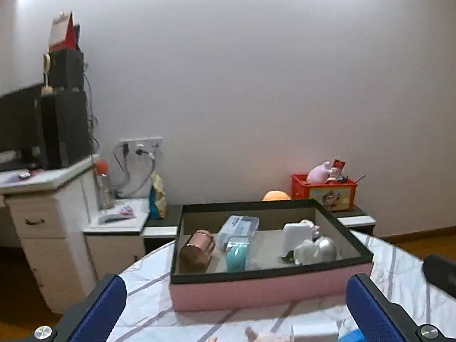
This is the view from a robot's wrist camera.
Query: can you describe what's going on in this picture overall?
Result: it's an indoor room with a plain pale wall, and an open box of small items sits on a cloth-covered surface in front. there's a white desk with dark electronics on the left and a small red container of things further back. parts of a dark blue gripper poke in at the bottom corners.
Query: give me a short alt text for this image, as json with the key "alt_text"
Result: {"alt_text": "an open pink-sided box of small items on a patterned cloth, with a white desk and a plain wall behind it"}
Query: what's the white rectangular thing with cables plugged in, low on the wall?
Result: a power outlet panel
Query: What would you say the width of the copper cup at x=197, y=251 is? Answer in a sentence.
Result: I'd say 1.8 inches.
